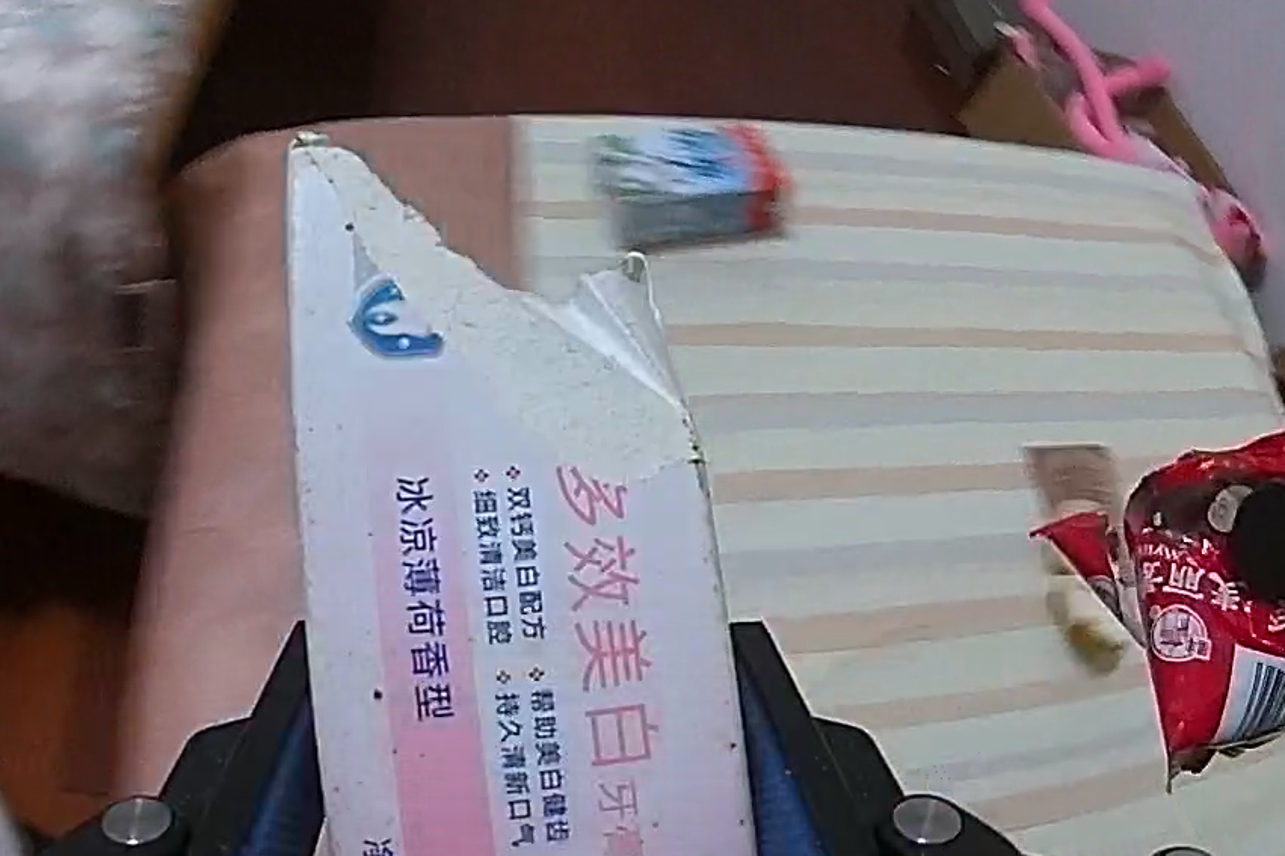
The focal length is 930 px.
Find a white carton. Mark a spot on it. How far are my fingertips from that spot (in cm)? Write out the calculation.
Where the fingertips would meet: at (523, 641), depth ≈ 13.1 cm
White carton: at (523, 687), depth ≈ 9.9 cm
Forward = object depth - fingertip depth = 9.9 - 13.1 = -3.2 cm
Right of the fingertips ≈ 0.0 cm
Down from the fingertips ≈ -0.3 cm
Straight-line distance = sqrt(forward^2 + right^2 + down^2) = sqrt((-3.2)^2 + 0.0^2 + (-0.3)^2) = 3.2 cm
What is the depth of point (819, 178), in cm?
49.4
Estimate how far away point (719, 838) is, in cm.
9.3
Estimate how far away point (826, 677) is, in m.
0.329
